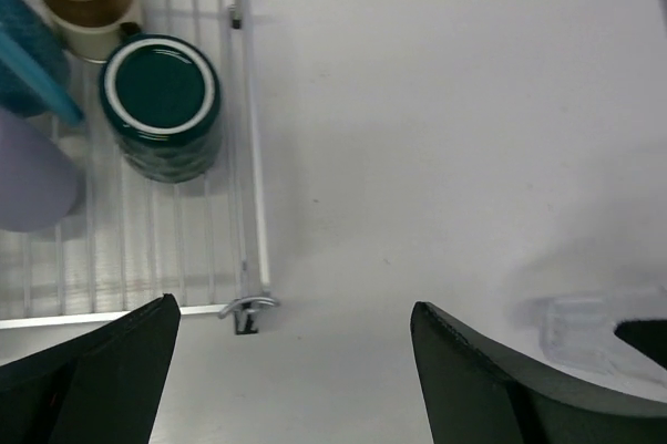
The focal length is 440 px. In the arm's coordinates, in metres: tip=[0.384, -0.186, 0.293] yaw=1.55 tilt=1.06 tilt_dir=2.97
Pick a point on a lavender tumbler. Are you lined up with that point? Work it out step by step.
Lavender tumbler: at (18, 183)
Where the gripper would land if lowered straight down: (237, 318)
Gap right in the image ≈ -0.148 m
Gap up in the image ≈ 0.083 m
Image right, in the arm's axes = (cos(yaw), sin(yaw)) = (cos(1.55), sin(1.55)) = (0.021, 1.000)
Image up, in the arm's axes = (-sin(yaw), cos(yaw)) = (-1.000, 0.021)
Move = gap right × image right + gap up × image up = -0.148 × (0.021, 1.000) + 0.083 × (-1.000, 0.021) = (-0.086, -0.146) m
Target = tip + move = (0.384, -0.186) + (-0.086, -0.146) = (0.298, -0.332) m
Length of the move = √((-0.086)² + (-0.146)²) = 0.169 m
Lined up (within 0.02 m)? 0.169 ≥ 0.02, so no
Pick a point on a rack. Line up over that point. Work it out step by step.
Rack: at (141, 238)
Where the gripper would land if lowered straight down: (237, 318)
Gap right in the image ≈ -0.085 m
Gap up in the image ≈ 0.073 m
Image right, in the arm's axes = (cos(yaw), sin(yaw)) = (cos(1.55), sin(1.55)) = (0.021, 1.000)
Image up, in the arm's axes = (-sin(yaw), cos(yaw)) = (-1.000, 0.021)
Move = gap right × image right + gap up × image up = -0.085 × (0.021, 1.000) + 0.073 × (-1.000, 0.021) = (-0.075, -0.083) m
Target = tip + move = (0.384, -0.186) + (-0.075, -0.083) = (0.309, -0.269) m
Length of the move = √((-0.075)² + (-0.083)²) = 0.112 m
Lined up before moving (within 0.02 m)? 0.112 ≥ 0.02, so no
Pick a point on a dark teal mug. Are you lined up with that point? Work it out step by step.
Dark teal mug: at (161, 89)
Where the gripper would land if lowered straight down: (237, 318)
Gap right in the image ≈ -0.063 m
Gap up in the image ≈ 0.154 m
Image right, in the arm's axes = (cos(yaw), sin(yaw)) = (cos(1.55), sin(1.55)) = (0.021, 1.000)
Image up, in the arm's axes = (-sin(yaw), cos(yaw)) = (-1.000, 0.021)
Move = gap right × image right + gap up × image up = -0.063 × (0.021, 1.000) + 0.154 × (-1.000, 0.021) = (-0.155, -0.060) m
Target = tip + move = (0.384, -0.186) + (-0.155, -0.060) = (0.229, -0.246) m
Length of the move = √((-0.155)² + (-0.060)²) = 0.166 m
Lined up (within 0.02 m)? 0.166 ≥ 0.02, so no
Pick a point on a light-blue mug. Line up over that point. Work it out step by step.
Light-blue mug: at (13, 63)
Where the gripper would land if lowered straight down: (237, 318)
Gap right in the image ≈ -0.155 m
Gap up in the image ≈ 0.161 m
Image right, in the arm's axes = (cos(yaw), sin(yaw)) = (cos(1.55), sin(1.55)) = (0.021, 1.000)
Image up, in the arm's axes = (-sin(yaw), cos(yaw)) = (-1.000, 0.021)
Move = gap right × image right + gap up × image up = -0.155 × (0.021, 1.000) + 0.161 × (-1.000, 0.021) = (-0.164, -0.152) m
Target = tip + move = (0.384, -0.186) + (-0.164, -0.152) = (0.220, -0.338) m
Length of the move = √((-0.164)² + (-0.152)²) = 0.224 m
Lined up before moving (within 0.02 m)? 0.224 ≥ 0.02, so no
